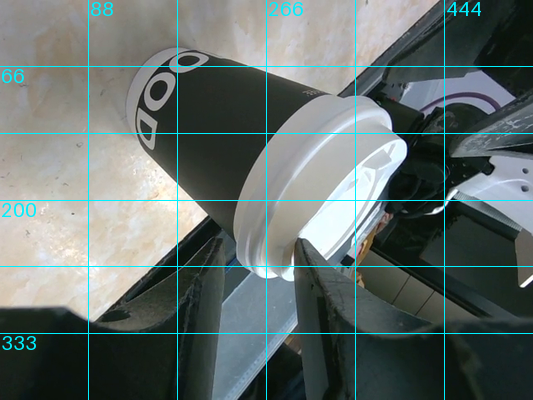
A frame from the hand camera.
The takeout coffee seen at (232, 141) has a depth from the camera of 14.0cm.
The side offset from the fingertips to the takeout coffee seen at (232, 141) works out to 1.0cm to the left.
